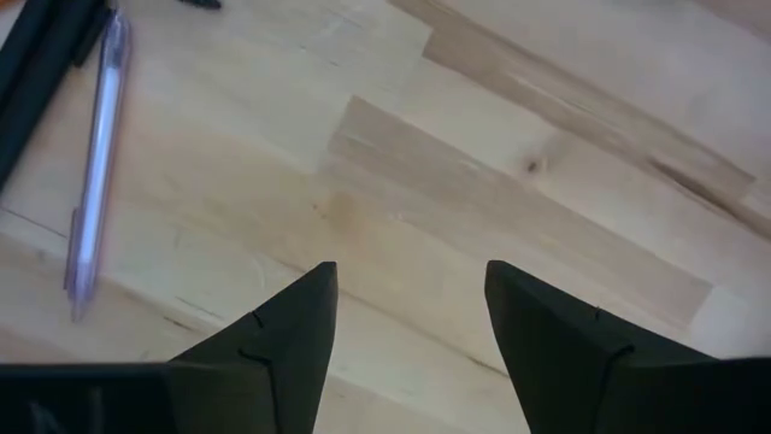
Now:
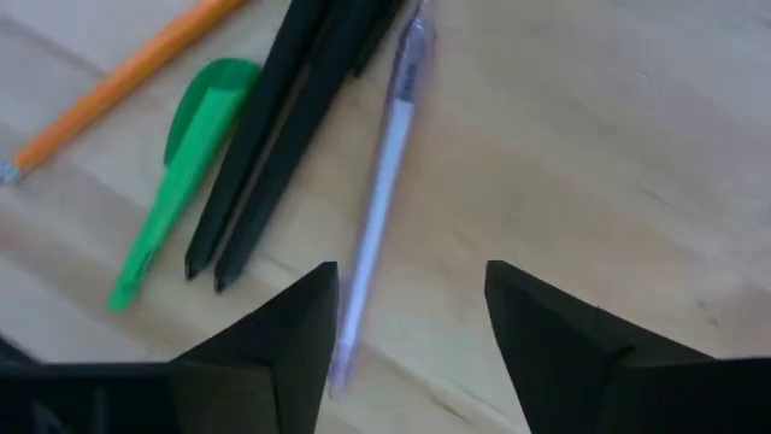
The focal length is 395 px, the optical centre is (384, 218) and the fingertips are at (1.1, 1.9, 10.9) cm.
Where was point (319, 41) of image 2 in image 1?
[44, 38]
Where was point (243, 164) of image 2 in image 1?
out of view
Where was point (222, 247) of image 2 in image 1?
out of view
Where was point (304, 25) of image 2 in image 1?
[32, 33]
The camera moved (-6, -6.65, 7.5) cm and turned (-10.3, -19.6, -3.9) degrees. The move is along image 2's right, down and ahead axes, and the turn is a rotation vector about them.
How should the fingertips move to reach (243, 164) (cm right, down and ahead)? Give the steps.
Match in image 1: out of view, so can't triangulate
Depth by eye ~ 13.5 cm
Right of the camera = (x - centre x) * depth / focal length = (243 - 384) * 13.5 / 395 = -4.8 cm
Down from the camera = (y - centre y) * depth / focal length = (164 - 218) * 13.5 / 395 = -1.8 cm
Offset = (right, down, depth) - fingertips = (-4.8, -1.8, 13.5) - (1.1, 1.9, 10.9) = (-5.9, -3.7, 2.6) cm
If I closed now, would that point be between the fingertips? no
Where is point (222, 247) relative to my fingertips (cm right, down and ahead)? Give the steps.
Match in image 1: out of view, so can't triangulate
Depth by eye ~ 15.7 cm
Right of the camera = (x - centre x) * depth / focal length = (222 - 384) * 15.7 / 395 = -6.4 cm
Down from the camera = (y - centre y) * depth / focal length = (247 - 218) * 15.7 / 395 = 1.2 cm
Offset = (right, down, depth) - fingertips = (-6.4, 1.2, 15.7) - (1.1, 1.9, 10.9) = (-7.5, -0.7, 4.8) cm
If I closed now, would that point be between the fingertips? no
